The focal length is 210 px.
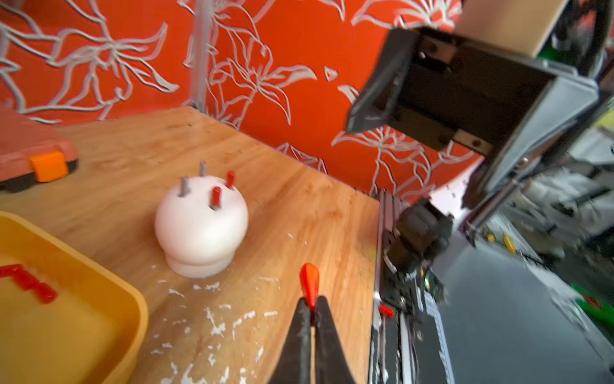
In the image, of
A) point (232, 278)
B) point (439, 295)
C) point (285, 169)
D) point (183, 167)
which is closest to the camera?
point (232, 278)

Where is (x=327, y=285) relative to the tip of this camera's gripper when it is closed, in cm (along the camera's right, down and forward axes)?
(2.9, 11.1, 27.6)

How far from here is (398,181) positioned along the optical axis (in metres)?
0.719

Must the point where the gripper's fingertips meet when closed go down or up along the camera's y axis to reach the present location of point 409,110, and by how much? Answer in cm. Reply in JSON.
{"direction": "up", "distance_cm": 11.0}

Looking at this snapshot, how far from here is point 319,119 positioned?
0.719 meters

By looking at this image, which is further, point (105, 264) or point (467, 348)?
point (467, 348)

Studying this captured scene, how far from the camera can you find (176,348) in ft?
0.789

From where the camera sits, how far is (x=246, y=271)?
13.42 inches

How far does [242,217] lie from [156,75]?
623 millimetres

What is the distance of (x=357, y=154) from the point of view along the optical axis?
727 mm

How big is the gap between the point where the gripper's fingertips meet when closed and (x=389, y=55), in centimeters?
16.1

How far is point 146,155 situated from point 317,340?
0.561 m

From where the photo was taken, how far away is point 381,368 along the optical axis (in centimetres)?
29.9

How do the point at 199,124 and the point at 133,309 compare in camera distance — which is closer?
the point at 133,309

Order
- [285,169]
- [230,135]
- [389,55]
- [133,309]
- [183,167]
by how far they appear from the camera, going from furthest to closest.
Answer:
1. [230,135]
2. [285,169]
3. [183,167]
4. [133,309]
5. [389,55]

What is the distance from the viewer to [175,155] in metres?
0.514

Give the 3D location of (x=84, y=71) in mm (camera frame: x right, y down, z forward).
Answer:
(-520, -245, 494)

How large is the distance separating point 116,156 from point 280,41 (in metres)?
0.521

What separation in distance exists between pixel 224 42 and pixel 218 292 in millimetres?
739

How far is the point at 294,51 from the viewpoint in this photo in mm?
660

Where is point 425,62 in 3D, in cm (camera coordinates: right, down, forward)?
(8.9, -9.0, 16.7)

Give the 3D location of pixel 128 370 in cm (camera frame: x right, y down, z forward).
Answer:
(-15.9, 15.0, 18.7)

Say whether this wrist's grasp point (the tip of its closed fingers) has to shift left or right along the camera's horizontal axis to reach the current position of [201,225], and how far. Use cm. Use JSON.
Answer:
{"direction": "left", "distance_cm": 13.0}

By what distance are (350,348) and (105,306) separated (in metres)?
0.302

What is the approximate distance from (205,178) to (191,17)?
669 millimetres

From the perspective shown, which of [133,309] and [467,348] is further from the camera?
[467,348]

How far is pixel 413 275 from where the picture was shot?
44.6 cm
